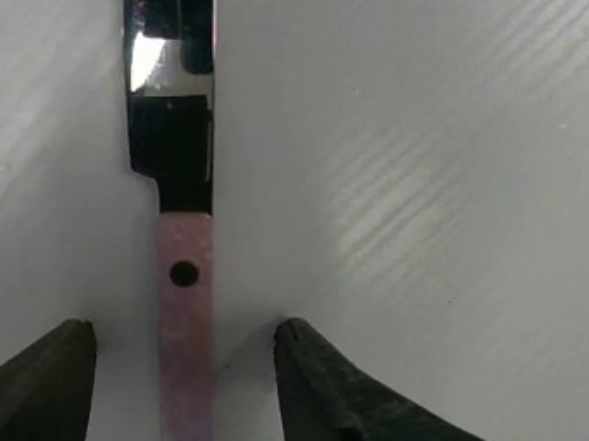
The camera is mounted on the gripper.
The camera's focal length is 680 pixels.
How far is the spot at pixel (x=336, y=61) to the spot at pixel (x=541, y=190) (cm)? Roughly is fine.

My estimate is 5 centimetres.

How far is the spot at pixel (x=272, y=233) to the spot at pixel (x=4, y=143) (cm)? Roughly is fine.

My estimate is 6 centimetres.

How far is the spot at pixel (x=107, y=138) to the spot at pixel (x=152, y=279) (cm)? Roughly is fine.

My estimate is 3 centimetres.

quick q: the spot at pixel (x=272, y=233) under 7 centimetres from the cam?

no

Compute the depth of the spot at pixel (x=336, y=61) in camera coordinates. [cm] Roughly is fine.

The camera is 13 centimetres from the spot at pixel (x=336, y=61).

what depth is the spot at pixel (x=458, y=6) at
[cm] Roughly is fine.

Approximately 13 centimetres.

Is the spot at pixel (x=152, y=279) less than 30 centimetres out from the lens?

yes

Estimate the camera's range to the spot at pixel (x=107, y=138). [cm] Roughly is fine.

The spot at pixel (x=107, y=138) sits about 13 centimetres away.

